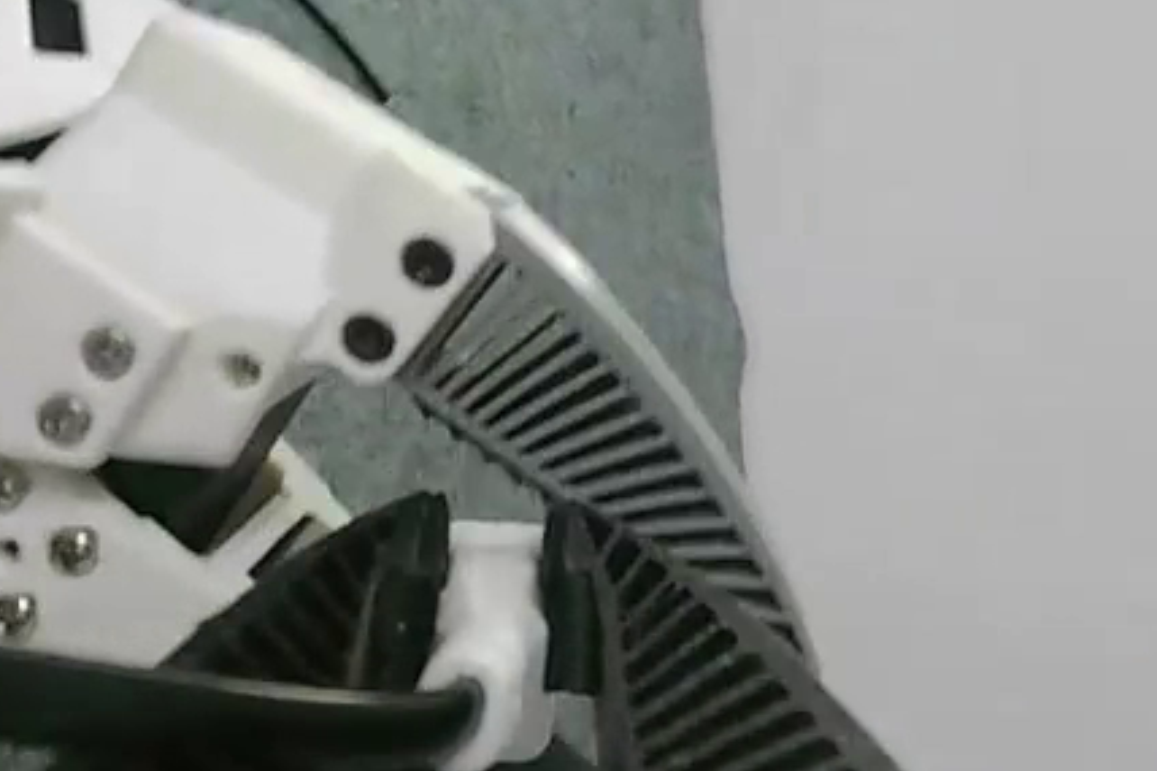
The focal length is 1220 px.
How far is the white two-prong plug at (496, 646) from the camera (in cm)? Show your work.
True size ≈ 1.1 cm
Opposite edges: (434, 650), (547, 644)
Size in the image = √((547 − 434)² + (650 − 644)²) = 113 px
Depth = focal length × true size ÷ size in the image = 1220 × 1.1 ÷ 113 = 11.9 cm
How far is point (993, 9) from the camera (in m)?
0.586
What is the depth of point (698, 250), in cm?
63.6
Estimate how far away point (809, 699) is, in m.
0.102
